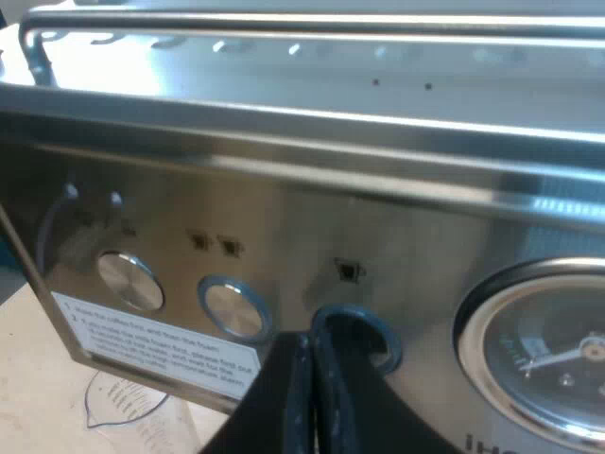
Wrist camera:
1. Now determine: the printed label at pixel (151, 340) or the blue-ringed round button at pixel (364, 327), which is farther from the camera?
The printed label, by depth.
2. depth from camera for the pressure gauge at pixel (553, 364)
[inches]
I'd say 4.3 inches.
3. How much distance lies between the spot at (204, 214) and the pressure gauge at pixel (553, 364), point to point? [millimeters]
My estimate is 74 millimeters.
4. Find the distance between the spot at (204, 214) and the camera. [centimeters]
12.1 centimeters or so.
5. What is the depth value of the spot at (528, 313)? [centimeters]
Approximately 10.3 centimeters.
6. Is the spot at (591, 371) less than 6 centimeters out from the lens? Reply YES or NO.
NO
